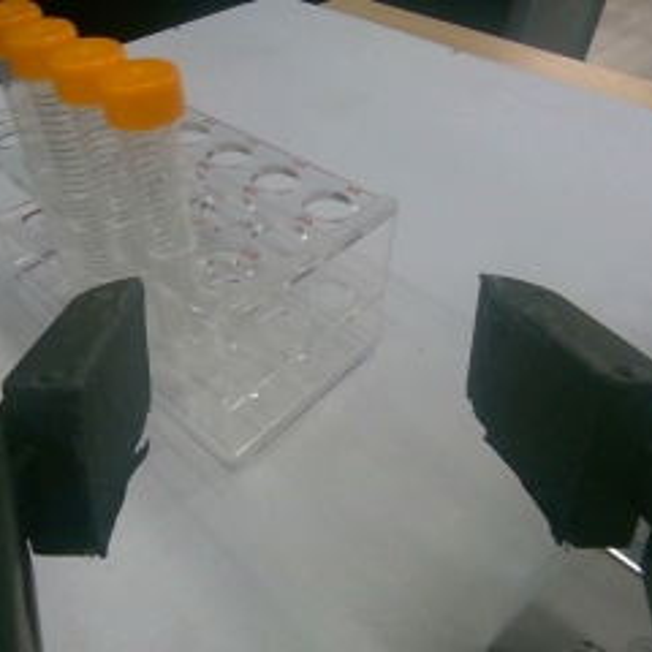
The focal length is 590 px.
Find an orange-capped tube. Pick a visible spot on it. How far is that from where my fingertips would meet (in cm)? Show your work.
Where the fingertips would meet: at (314, 360), depth ~ 11.2 cm
Orange-capped tube: at (142, 96), depth ~ 14.1 cm
Ahead = object depth - fingertip depth = 14.1 - 11.2 = 2.9 cm
Right of the fingertips ~ -3.9 cm
Down from the fingertips ~ -6.2 cm
Straight-line distance = sqrt(ahead**2 + right**2 + down**2) = sqrt(2.9**2 + (-3.9)**2 + (-6.2)**2) = 7.9 cm
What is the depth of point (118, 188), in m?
0.173
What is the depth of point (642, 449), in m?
0.072
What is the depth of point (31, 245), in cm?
27.5
